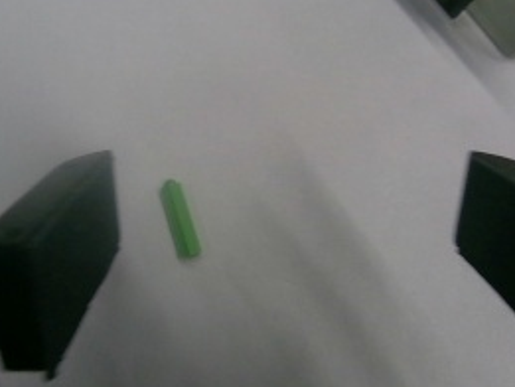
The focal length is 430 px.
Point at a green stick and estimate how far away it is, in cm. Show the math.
Pixel: (182, 218)
Edge pixels: (166, 180), (192, 257)
Size in the image = sqrt((192 - 166)**2 + (257 - 180)**2) = 81 px
Physical size ~ 2.7 cm
Distance = focal length * physical size / size in the image = 430 * 2.7 / 81 = 14.3 cm
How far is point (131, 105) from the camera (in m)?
0.15
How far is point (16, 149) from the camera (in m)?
0.15
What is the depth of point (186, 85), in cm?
15.4
